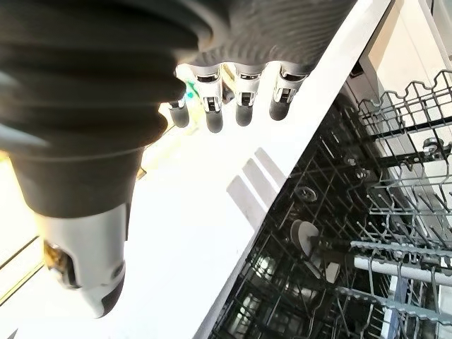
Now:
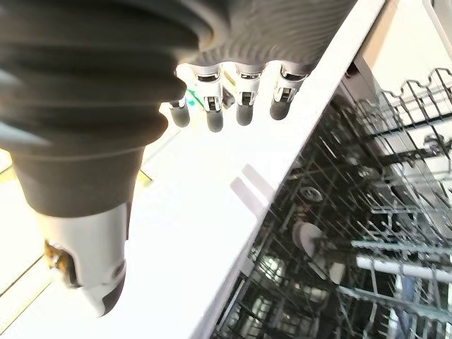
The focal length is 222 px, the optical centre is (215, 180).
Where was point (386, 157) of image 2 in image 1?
[385, 159]
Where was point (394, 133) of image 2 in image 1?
[395, 134]
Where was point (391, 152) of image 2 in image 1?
[390, 154]
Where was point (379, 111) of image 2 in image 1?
[382, 112]
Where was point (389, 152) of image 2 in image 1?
[387, 154]
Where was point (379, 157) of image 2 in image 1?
[378, 159]
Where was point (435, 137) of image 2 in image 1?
[435, 140]
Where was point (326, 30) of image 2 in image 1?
on the gripper
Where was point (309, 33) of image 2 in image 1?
on the gripper
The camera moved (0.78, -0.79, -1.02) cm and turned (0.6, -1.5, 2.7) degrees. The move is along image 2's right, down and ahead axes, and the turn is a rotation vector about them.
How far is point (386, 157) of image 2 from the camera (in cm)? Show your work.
In image 1: (385, 159)
Lens distortion: small
Corrected for the turn = (385, 159) rotated by (-0.6, 1.5, -2.7) degrees = (393, 153)
Disparity in x = 393 − 386 = 7 px, too small to triangulate
Depth ≈ 53.1 cm
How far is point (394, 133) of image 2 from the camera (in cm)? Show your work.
In image 1: (395, 134)
Lens distortion: small
Corrected for the turn = (395, 134) rotated by (-0.6, 1.5, -2.7) degrees = (402, 127)
Disparity in x = 402 − 394 = 8 px, too small to triangulate
Depth ≈ 48.0 cm
